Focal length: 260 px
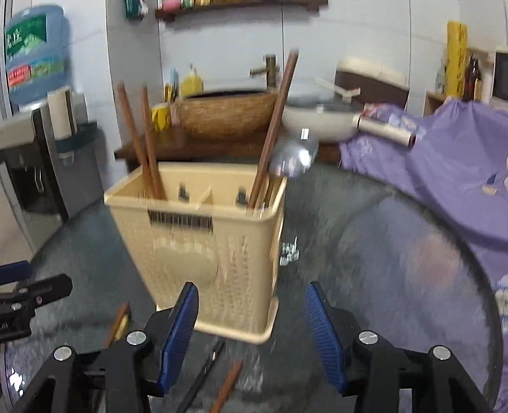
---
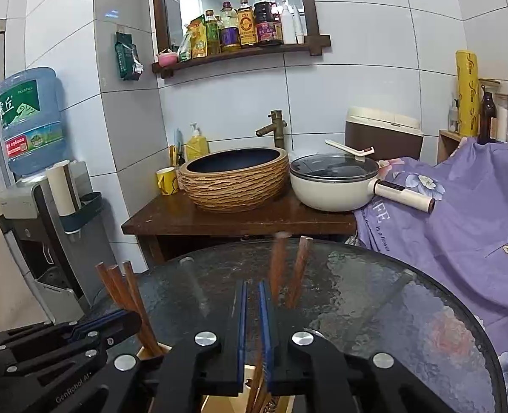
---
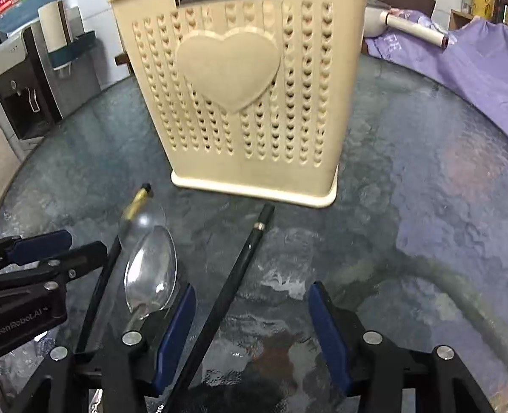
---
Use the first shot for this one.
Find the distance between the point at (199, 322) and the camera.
0.255 meters

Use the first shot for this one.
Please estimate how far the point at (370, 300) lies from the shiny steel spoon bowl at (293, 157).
0.202 meters

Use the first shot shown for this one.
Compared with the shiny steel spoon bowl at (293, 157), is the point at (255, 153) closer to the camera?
no

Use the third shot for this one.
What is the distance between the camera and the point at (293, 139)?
0.153 meters

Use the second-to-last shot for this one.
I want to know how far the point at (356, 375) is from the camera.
0.062 meters

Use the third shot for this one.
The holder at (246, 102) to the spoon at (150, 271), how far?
0.110 meters

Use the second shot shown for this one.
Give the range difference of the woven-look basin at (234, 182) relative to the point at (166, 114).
-0.386 meters

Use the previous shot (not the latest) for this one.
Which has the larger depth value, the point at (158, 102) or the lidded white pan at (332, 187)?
the point at (158, 102)

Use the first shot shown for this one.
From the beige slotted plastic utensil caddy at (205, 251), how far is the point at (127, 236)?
0.077 meters

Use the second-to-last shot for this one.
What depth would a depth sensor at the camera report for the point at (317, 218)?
0.748 meters

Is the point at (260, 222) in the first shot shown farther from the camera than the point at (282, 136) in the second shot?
no

